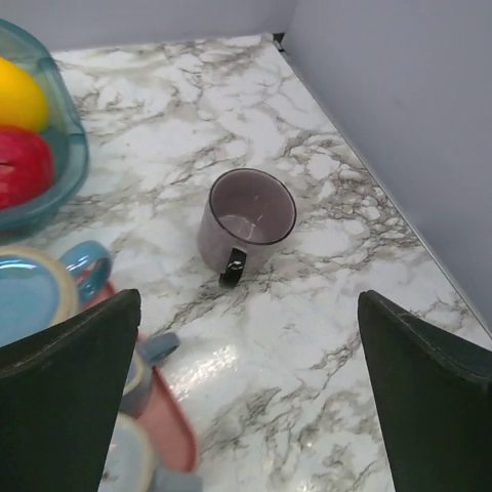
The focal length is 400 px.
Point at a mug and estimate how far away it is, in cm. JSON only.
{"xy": [249, 214], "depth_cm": 45.3}
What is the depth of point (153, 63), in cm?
56.2
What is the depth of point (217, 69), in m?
0.599
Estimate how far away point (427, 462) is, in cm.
8.8
